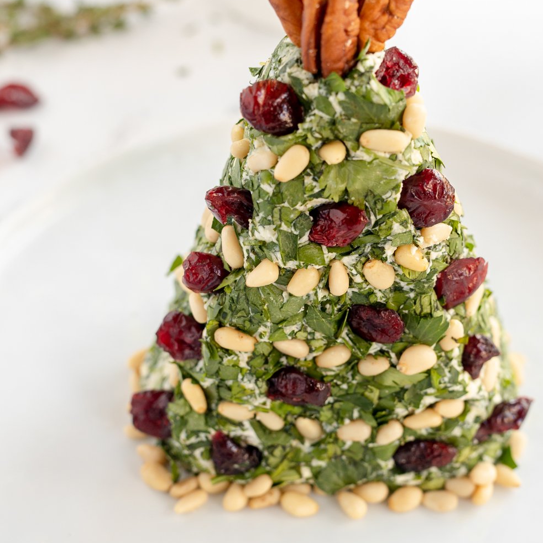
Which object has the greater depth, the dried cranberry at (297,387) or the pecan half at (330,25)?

dried cranberry

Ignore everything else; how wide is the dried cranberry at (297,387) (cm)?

0.9

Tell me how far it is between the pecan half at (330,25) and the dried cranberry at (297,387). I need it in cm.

10.0

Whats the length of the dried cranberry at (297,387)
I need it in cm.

1.6

